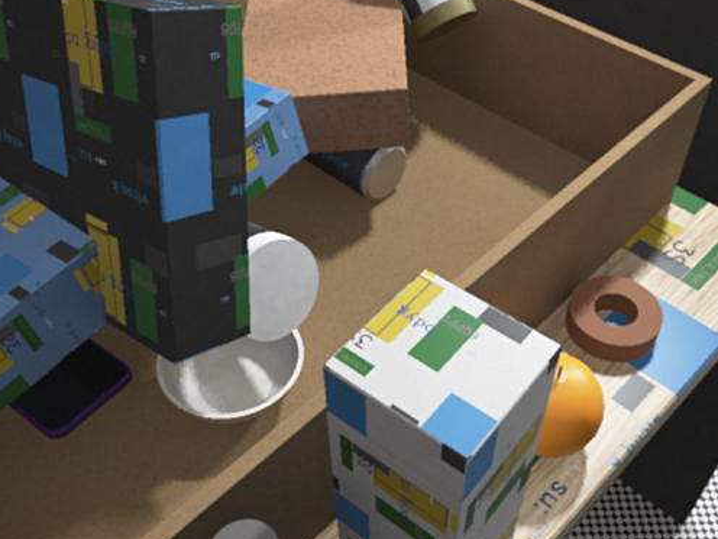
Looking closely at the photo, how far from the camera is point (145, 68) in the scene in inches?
15.31

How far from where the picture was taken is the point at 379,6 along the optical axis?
0.691 m

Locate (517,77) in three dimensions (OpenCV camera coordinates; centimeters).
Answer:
(14.3, -17.3, 73.2)

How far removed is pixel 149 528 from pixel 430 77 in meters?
0.512

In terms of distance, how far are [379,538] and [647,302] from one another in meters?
0.289

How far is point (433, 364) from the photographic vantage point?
335mm

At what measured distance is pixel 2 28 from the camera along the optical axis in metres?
0.479

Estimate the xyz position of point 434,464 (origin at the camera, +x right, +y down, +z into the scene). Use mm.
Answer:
(30, 78, 322)

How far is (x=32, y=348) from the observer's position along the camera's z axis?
0.463m

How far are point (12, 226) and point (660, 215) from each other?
1.624ft

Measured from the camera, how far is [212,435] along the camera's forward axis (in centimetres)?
53.6

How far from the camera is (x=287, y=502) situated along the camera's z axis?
0.432 metres

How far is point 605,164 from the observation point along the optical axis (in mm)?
536

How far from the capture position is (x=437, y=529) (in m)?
0.357

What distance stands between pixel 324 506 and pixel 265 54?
0.362m

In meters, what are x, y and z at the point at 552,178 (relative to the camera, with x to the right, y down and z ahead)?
(0.170, -0.079, 0.708)
